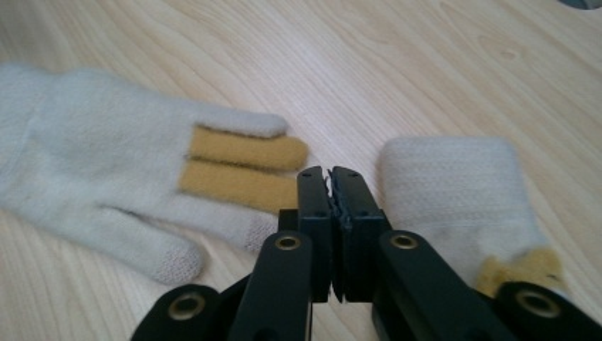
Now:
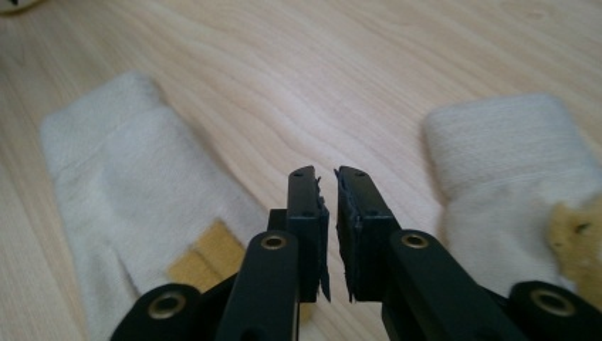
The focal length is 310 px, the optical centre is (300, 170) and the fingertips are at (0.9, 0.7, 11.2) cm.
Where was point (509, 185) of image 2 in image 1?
[450, 229]
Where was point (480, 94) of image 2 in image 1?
[442, 127]
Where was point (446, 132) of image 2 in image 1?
[400, 166]
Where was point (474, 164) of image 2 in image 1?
[421, 203]
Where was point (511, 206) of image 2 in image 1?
[449, 251]
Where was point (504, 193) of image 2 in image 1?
[444, 237]
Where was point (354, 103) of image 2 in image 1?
[317, 118]
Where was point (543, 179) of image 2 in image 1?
[482, 227]
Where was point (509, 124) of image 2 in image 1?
[460, 167]
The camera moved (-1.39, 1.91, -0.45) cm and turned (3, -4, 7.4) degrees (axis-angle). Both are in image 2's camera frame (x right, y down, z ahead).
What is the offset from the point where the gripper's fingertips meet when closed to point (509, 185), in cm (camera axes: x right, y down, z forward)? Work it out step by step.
Same point in image 1: (450, 229)
Lens distortion: small
Corrected for the turn = (450, 229) rotated by (-3, 4, -7.4) degrees = (487, 226)
Parallax in y = 226 − 185 = 41 px
Pixels from centre = 226 − 170 = 56 px
Depth = (focal length × move down − pixels from centre × move ahead) ÷ parallax = (310 × 1.91 − 56 × (-0.45)) ÷ 41 = (592.1 − (-25.2)) ÷ 41 = 617.3 ÷ 41 = 15.1 cm
Right of the camera = (x − centre x) × depth ÷ focal length = (509 − 300) × 15.1 ÷ 310 = 10.2 cm
Down from the camera = (y − centre y) × depth ÷ focal length = (185 − 170) × 15.1 ÷ 310 = 0.7 cm
From the fingertips = (right, down, depth) − fingertips = (10.2, 0.7, 15.1) − (0.9, 0.7, 11.2) = (9.3, 0.0, 3.9) cm
Between the fingers? no
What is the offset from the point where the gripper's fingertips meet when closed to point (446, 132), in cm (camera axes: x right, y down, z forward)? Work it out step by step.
Same point in image 1: (400, 166)
Lens distortion: small
Corrected for the turn = (400, 166) rotated by (-3, 4, -7.4) degrees = (424, 168)
Parallax in y = 168 − 132 = 36 px
Pixels from centre = 168 − 170 = -2 px
Depth = (focal length × move down − pixels from centre × move ahead) ÷ parallax = (310 × 1.91 − (-2) × (-0.45)) ÷ 36 = (592.1 − 0.9) ÷ 36 = 591.2 ÷ 36 = 16.4 cm
Right of the camera = (x − centre x) × depth ÷ focal length = (446 − 300) × 16.4 ÷ 310 = 7.7 cm
Down from the camera = (y − centre y) × depth ÷ focal length = (132 − 170) × 16.4 ÷ 310 = -2.0 cm
From the fingertips = (right, down, depth) − fingertips = (7.7, -2.0, 16.4) − (0.9, 0.7, 11.2) = (6.8, -2.7, 5.2) cm
Between the fingers? no
